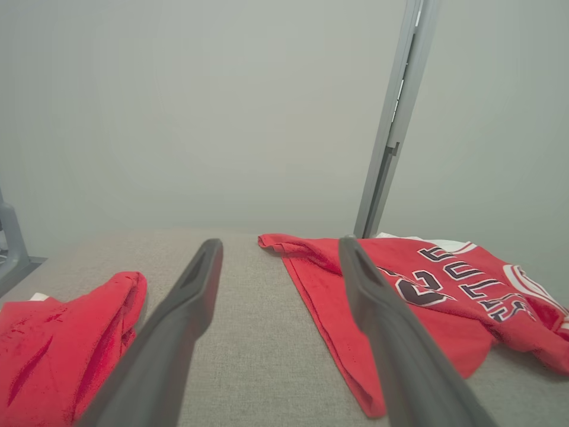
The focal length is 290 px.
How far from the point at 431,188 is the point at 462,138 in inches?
5.50

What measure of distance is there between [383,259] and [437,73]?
0.52m

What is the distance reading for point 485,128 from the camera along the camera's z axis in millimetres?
713

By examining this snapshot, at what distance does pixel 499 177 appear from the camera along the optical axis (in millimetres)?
757

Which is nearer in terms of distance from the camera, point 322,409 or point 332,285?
point 322,409

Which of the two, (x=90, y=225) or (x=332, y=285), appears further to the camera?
(x=90, y=225)

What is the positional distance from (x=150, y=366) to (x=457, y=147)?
83.9 centimetres

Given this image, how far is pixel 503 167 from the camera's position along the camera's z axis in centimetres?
74.8

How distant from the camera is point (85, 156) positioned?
68.8 cm

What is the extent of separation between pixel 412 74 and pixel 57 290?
76.5cm

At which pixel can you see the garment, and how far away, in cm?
(451, 334), 27.3 cm

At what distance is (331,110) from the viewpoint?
677 millimetres

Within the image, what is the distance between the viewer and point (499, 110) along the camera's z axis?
0.70 m

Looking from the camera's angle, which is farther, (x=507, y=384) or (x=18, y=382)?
(x=507, y=384)

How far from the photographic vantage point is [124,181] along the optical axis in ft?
2.35

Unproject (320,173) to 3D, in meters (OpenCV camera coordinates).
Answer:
(0.088, -0.099, 0.724)

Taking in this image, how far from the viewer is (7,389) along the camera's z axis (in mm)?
155

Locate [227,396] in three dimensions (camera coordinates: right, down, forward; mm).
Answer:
(-43, 138, 210)
